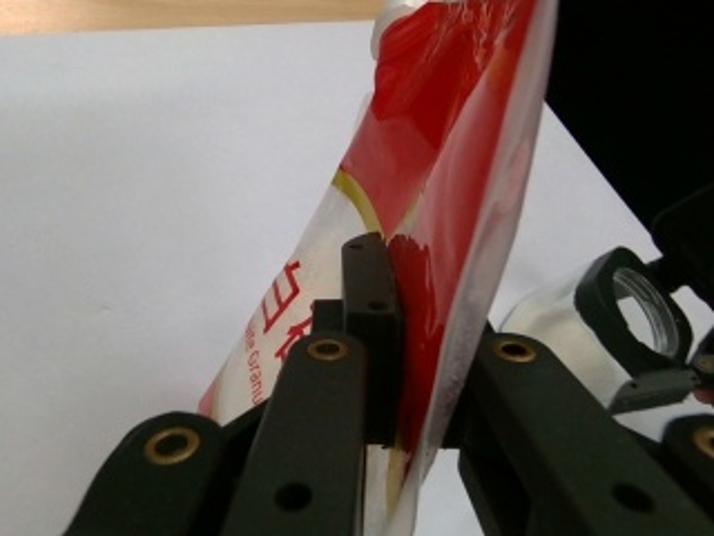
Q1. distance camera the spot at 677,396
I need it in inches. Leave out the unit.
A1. 9.3

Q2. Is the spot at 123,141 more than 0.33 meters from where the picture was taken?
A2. No

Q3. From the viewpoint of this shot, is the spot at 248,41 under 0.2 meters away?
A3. No

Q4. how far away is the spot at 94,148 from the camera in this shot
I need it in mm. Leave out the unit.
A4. 246

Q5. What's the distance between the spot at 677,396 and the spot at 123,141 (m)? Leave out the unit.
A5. 0.310

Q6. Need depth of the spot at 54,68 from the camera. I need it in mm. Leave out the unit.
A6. 256

